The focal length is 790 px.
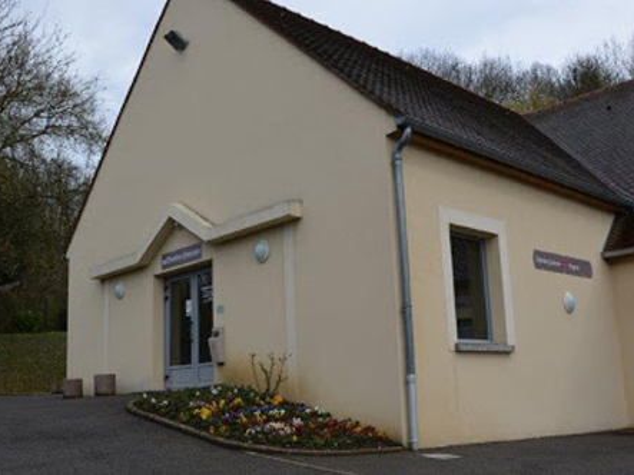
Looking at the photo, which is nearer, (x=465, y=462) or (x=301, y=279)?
(x=465, y=462)

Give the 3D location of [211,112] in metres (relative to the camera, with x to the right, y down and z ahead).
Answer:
(-1.80, -2.13, 13.33)

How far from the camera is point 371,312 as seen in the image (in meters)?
9.72

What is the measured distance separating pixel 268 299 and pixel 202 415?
229 cm

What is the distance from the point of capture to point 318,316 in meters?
10.5

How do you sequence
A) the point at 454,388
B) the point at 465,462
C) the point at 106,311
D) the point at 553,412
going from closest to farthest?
the point at 465,462, the point at 454,388, the point at 553,412, the point at 106,311

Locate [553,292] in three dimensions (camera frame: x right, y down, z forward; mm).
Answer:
(3631, 848, 12307)

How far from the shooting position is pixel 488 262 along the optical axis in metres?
11.4

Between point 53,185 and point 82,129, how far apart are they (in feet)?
6.91

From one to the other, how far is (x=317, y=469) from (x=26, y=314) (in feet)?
80.9

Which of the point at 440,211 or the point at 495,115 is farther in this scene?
the point at 495,115

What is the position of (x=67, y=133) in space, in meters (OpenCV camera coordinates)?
(-8.24, -3.43, 25.76)

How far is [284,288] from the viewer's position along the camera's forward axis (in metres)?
11.1

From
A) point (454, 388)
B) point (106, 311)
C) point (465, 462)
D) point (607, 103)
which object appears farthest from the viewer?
point (607, 103)

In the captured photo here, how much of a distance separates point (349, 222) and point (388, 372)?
202 cm

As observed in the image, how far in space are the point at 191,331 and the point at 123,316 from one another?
2.16m

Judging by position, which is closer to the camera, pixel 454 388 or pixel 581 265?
pixel 454 388

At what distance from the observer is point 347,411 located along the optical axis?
984 cm

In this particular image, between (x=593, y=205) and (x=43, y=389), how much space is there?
15.2 meters

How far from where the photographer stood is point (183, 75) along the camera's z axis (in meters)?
14.2

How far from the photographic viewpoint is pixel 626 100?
18.2m

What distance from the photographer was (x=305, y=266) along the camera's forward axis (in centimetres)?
1078

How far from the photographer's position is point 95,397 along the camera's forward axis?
1457 cm
